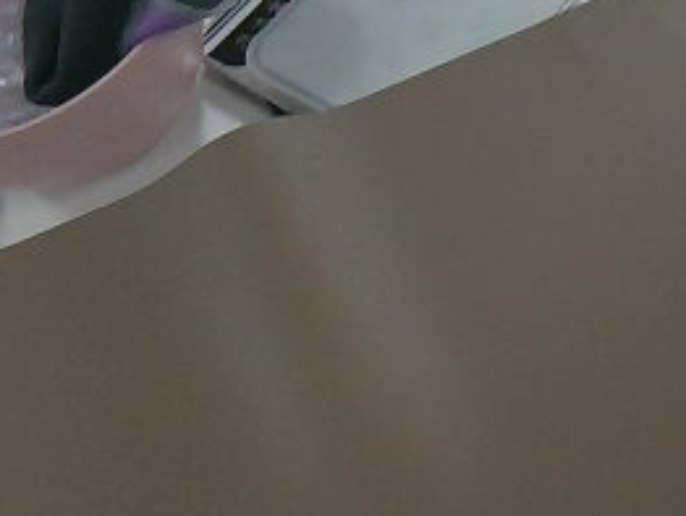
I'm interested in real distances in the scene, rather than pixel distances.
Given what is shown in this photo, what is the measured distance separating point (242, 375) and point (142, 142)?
8.99 inches

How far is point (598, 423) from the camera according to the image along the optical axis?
0.422m

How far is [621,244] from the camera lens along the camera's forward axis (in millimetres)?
459

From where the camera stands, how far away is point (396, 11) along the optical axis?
66.3cm

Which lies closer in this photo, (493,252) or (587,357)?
(587,357)

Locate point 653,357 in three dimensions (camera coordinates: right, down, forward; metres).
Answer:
(0.112, 0.036, 0.429)

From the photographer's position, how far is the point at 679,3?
1.690 feet

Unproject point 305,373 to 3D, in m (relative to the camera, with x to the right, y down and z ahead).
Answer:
(-0.014, 0.045, 0.474)

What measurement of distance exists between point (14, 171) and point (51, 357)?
0.508 feet

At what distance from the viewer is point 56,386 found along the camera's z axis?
20.09 inches

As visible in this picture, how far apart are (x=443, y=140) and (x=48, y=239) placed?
18.1 cm

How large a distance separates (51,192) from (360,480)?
0.345 m

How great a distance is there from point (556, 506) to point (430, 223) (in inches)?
5.32

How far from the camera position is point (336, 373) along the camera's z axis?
469mm

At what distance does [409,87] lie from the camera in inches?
21.18

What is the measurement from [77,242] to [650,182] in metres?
0.249

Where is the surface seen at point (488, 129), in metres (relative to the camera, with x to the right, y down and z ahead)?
(0.061, -0.054, 0.511)

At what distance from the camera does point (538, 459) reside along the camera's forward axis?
1.385 ft

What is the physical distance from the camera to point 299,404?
0.468m
